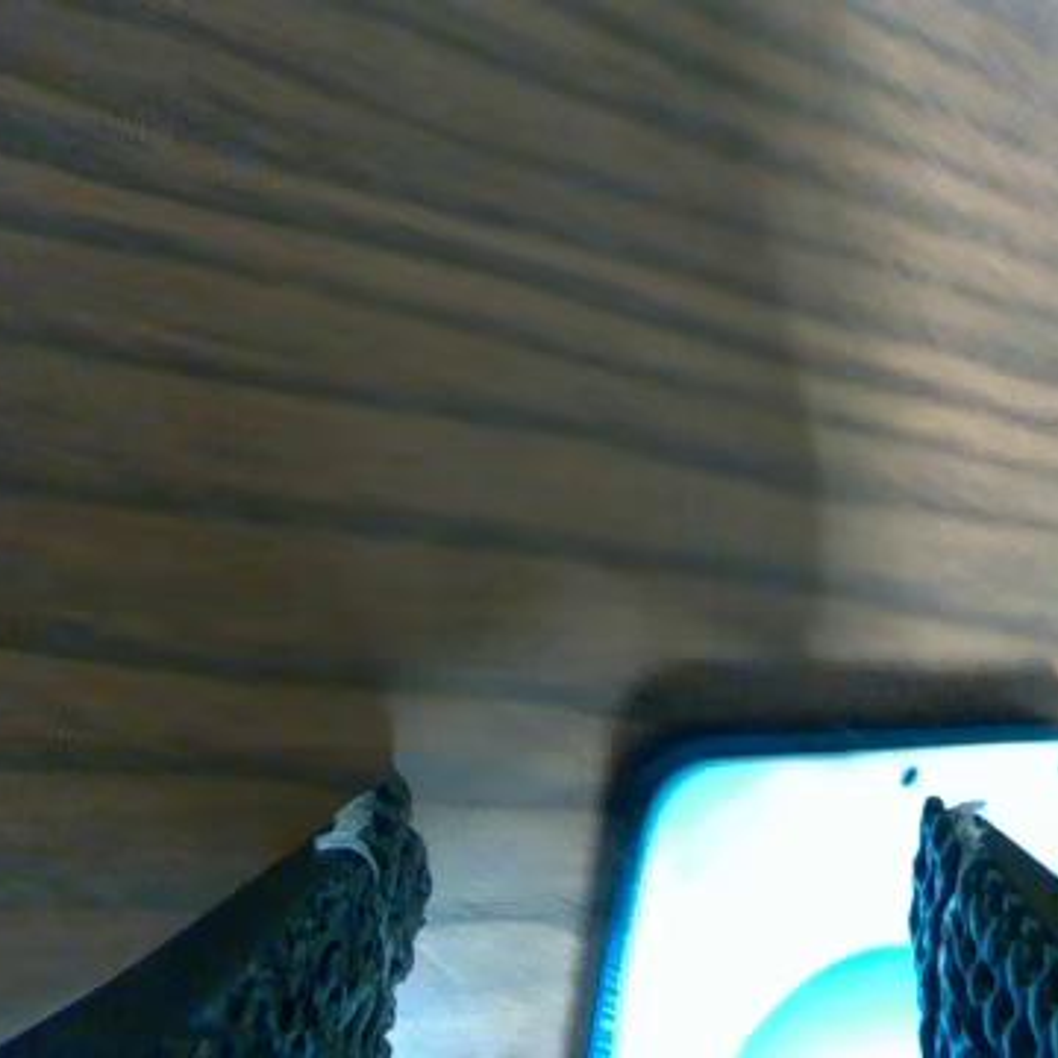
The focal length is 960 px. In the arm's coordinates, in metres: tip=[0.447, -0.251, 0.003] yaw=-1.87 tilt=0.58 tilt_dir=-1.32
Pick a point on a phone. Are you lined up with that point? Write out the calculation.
Phone: at (759, 953)
Where the gripper would land: (600, 814)
Gap right in the picture ≈ 0.019 m
Gap up in the picture ≈ -0.019 m
Picture right, in the arm's axes = (cos(yaw), sin(yaw)) = (cos(-1.87), sin(-1.87)) = (-0.295, -0.956)
Picture up, in the arm's axes = (-sin(yaw), cos(yaw)) = (0.956, -0.295)
Move = gap right * picture right + gap up * picture up = 0.019 * (-0.295, -0.956) + (-0.019) * (0.956, -0.295) = (-0.024, -0.013) m
Target = tip + move = (0.447, -0.251) + (-0.024, -0.013) = (0.423, -0.264) m
Length of the move = sqrt((-0.024)^2 + (-0.013)^2) = 0.027 m
Lined up (within 0.02 m)? 0.027 >= 0.02, so no
